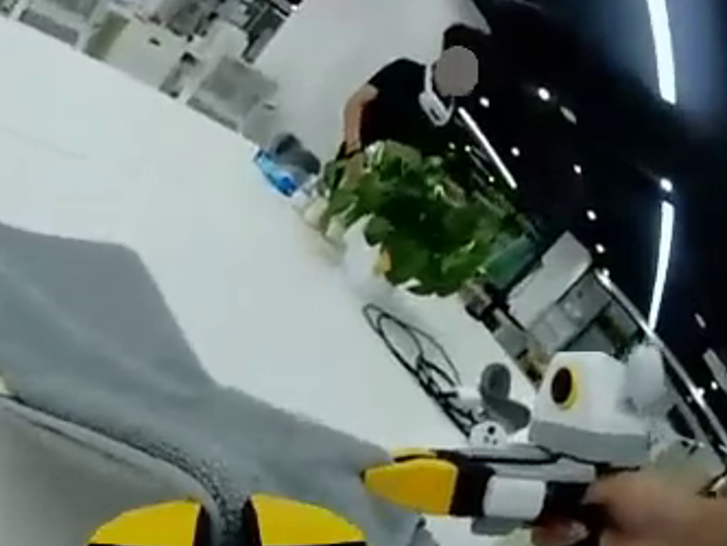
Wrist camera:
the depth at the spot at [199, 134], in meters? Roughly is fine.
0.97 m
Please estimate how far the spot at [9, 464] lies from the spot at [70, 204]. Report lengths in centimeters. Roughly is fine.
30 cm
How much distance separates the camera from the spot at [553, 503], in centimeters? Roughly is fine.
23 cm
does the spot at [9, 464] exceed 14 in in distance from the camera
no
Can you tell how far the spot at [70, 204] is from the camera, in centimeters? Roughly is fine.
39 cm
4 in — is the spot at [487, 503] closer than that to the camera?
no
